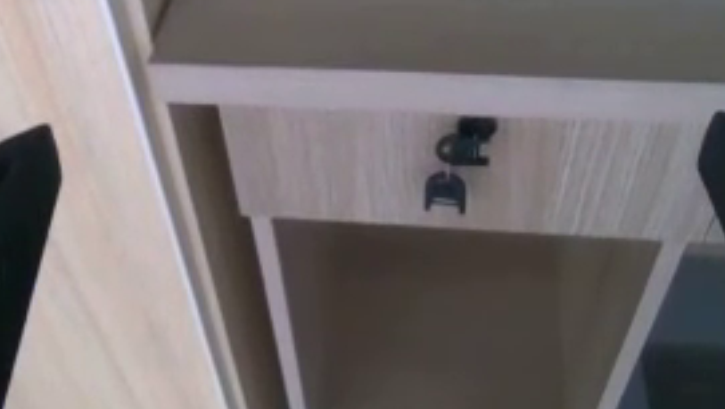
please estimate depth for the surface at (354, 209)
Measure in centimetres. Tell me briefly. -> The surface at (354, 209) sits 53.4cm from the camera.
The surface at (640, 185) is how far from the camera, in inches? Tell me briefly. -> The z-distance from the camera to the surface at (640, 185) is 20.0in.
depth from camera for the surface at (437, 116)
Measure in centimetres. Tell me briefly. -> The surface at (437, 116) sits 46.3cm from the camera.
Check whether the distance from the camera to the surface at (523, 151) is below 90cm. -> yes
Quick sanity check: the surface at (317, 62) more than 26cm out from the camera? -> yes
